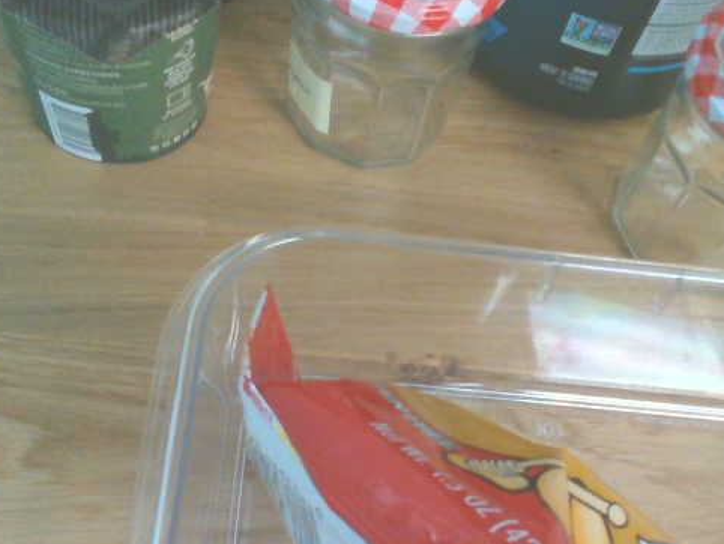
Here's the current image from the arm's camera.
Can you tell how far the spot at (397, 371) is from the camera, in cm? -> 34.1 cm
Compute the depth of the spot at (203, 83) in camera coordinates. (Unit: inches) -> 14.0 in
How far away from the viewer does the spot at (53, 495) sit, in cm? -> 29.9 cm
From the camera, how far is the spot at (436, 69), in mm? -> 333 mm
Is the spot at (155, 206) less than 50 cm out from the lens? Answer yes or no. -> yes
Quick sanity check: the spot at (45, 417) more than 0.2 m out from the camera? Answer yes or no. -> yes
